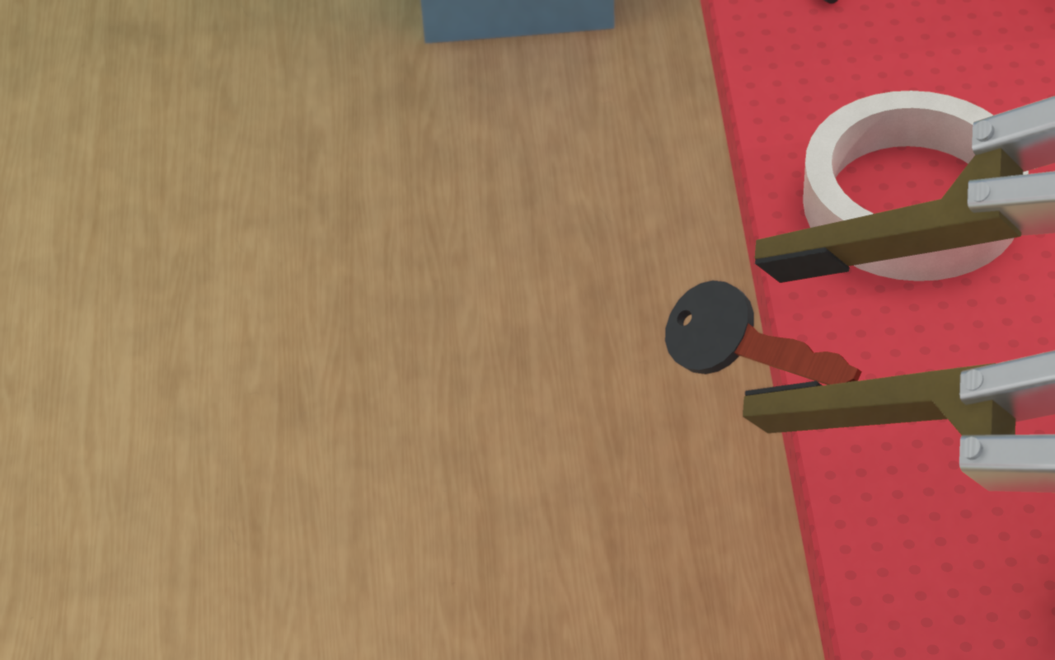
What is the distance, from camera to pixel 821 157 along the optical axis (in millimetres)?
1052

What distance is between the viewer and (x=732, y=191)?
7.697ft

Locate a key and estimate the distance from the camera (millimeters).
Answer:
(736, 337), 536 millimeters

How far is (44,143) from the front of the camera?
2440mm

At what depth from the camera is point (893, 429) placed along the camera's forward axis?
3.192 ft

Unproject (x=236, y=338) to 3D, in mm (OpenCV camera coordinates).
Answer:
(-281, 8, 2238)

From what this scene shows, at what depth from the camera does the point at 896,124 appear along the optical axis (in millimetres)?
1079

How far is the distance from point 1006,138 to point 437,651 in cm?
151.9

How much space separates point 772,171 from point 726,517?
3.326 feet

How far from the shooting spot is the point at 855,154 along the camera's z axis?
1.082m

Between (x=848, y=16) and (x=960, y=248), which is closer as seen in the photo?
(x=960, y=248)

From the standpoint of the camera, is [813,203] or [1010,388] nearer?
[1010,388]

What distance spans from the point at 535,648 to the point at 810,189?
100.1cm

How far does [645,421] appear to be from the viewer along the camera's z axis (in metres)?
2.145

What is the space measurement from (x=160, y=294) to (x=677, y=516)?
576 millimetres

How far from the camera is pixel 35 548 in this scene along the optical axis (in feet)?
6.807

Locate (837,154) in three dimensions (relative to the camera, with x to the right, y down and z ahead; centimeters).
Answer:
(14.2, -8.0, 106.7)
